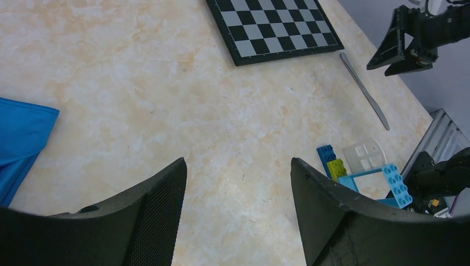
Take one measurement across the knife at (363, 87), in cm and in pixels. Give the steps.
True size: about 22.3 cm
Edge pixels: (340, 53), (389, 127)
Size in the image = sqrt((389 - 340)^2 + (127 - 53)^2) = 89 px
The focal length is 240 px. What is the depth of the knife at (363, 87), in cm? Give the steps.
Depth = focal length * true size / size in the image = 240 * 22.3 / 89 = 60.1 cm
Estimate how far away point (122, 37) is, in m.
0.395
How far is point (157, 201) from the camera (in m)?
0.096
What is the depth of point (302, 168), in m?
0.123
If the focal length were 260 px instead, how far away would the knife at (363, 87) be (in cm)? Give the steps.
Depth = focal length * true size / size in the image = 260 * 22.3 / 89 = 65.1 cm
